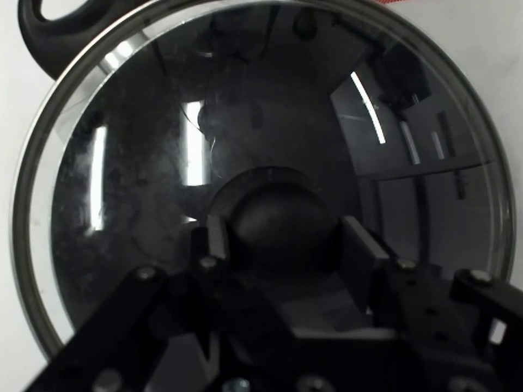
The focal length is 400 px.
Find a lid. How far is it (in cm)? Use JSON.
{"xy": [227, 97], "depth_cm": 20.5}
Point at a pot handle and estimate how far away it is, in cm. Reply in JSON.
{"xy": [58, 37], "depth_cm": 21.6}
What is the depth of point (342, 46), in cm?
20.6
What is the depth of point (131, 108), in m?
0.204
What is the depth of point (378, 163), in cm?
21.0
